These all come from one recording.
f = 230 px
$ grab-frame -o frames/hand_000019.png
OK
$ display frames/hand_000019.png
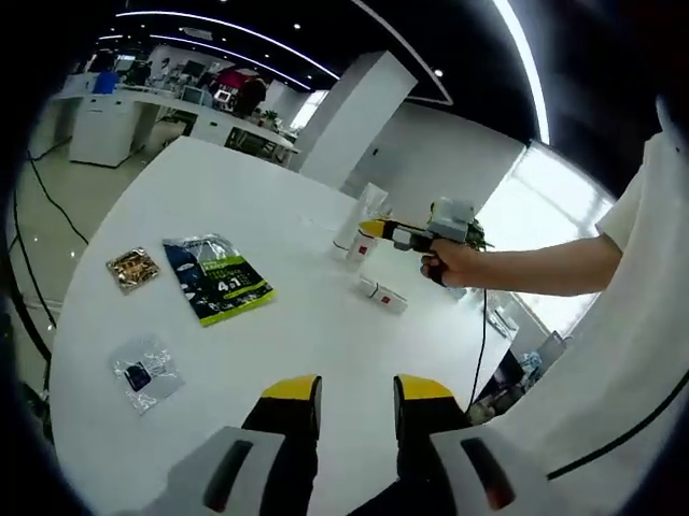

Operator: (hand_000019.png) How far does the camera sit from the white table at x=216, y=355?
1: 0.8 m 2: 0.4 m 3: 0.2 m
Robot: 3: 0.2 m
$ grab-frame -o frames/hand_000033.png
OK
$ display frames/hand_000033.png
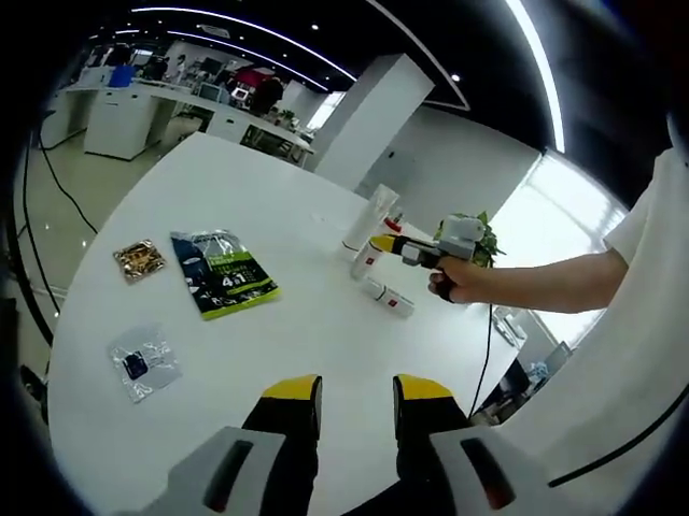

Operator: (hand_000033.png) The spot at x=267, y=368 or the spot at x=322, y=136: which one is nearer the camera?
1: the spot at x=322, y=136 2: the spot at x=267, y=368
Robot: 2: the spot at x=267, y=368
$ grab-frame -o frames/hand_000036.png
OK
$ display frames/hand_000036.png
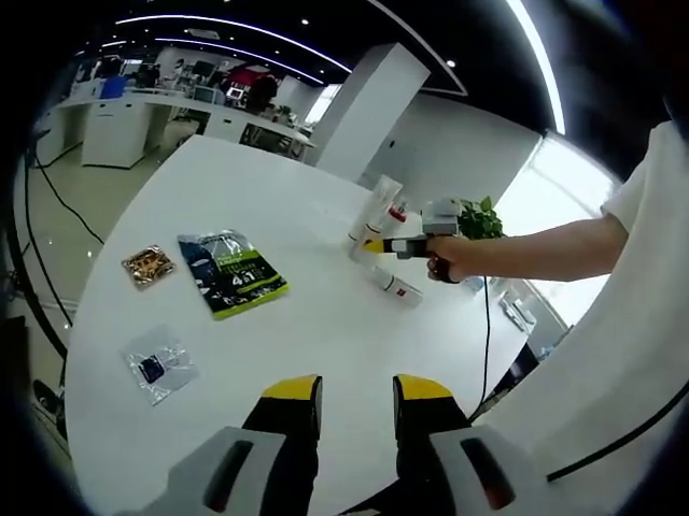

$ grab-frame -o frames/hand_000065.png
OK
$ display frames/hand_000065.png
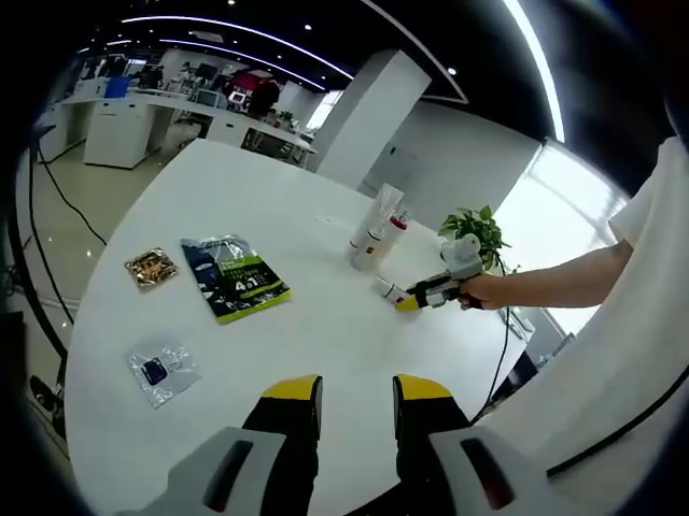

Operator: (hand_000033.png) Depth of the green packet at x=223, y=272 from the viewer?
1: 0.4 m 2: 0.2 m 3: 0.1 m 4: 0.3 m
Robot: 4: 0.3 m
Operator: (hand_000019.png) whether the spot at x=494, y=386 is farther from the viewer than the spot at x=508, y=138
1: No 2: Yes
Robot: 1: No
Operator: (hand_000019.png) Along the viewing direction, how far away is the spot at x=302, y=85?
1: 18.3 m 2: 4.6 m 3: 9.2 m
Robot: 2: 4.6 m
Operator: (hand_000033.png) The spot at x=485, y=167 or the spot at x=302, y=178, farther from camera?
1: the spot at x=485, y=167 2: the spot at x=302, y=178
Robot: 1: the spot at x=485, y=167
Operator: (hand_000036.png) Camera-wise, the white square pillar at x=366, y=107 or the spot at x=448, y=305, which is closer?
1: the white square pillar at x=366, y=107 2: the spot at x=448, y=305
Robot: 2: the spot at x=448, y=305
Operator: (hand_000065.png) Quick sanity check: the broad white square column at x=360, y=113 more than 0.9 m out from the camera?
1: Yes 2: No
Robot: 1: Yes
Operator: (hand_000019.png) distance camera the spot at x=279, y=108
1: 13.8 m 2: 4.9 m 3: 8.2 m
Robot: 2: 4.9 m
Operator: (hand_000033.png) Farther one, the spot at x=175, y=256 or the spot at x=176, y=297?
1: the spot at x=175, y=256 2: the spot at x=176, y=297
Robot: 1: the spot at x=175, y=256
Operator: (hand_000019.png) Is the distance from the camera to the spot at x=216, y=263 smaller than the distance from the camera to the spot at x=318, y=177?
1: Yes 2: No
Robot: 1: Yes
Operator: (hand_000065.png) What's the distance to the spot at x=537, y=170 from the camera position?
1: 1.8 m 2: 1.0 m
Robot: 1: 1.8 m
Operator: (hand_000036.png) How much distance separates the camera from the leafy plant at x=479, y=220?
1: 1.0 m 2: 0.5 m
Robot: 1: 1.0 m
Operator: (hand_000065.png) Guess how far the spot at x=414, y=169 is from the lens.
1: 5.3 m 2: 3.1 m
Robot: 2: 3.1 m
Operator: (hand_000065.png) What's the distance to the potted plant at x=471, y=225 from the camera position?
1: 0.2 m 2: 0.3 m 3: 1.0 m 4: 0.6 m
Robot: 3: 1.0 m
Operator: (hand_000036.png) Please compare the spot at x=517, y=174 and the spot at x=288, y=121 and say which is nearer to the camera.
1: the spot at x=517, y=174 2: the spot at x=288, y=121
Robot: 1: the spot at x=517, y=174
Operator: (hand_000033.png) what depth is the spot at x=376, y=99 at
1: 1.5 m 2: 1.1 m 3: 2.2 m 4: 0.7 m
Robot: 3: 2.2 m
